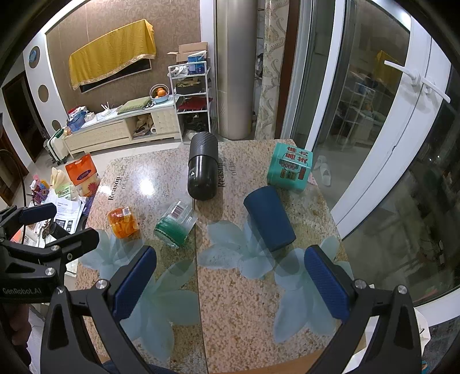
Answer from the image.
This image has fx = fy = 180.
Estimate how far from the lens the dark blue cup is.
Answer:
32.4 cm
With the gripper opened to 16 cm, will the dark blue cup fit between the fingers? Write 1 for yes and 0 for no.
Answer:
1
The dark blue cup: how long?
Answer:
12.1 cm
What gripper opening do I need for the black cylinder?
Answer:
7.1 cm
Distance of the orange packet from the lens?
Answer:
31.9 cm
If you measured from the camera, would the teal tin or the granite table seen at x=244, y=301 be closer?
Answer:
The granite table
Along the viewing direction, how far away is the black cylinder?
Answer:
38.3 cm
